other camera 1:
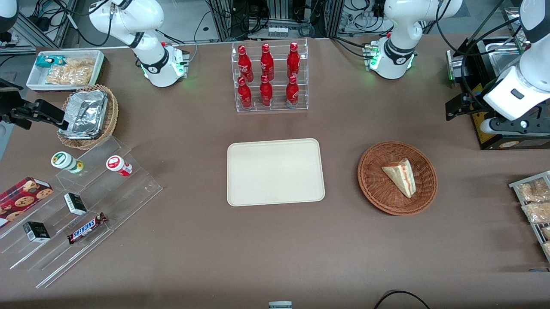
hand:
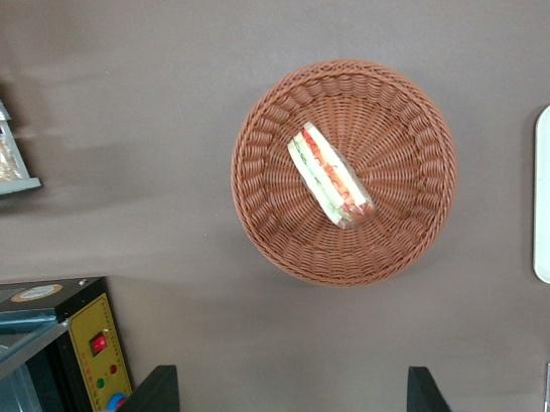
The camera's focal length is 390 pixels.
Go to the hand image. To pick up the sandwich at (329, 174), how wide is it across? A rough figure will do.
roughly 5 centimetres
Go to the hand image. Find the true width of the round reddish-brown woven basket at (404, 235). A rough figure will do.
29 centimetres
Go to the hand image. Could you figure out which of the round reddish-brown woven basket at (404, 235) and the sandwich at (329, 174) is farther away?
That's the round reddish-brown woven basket.
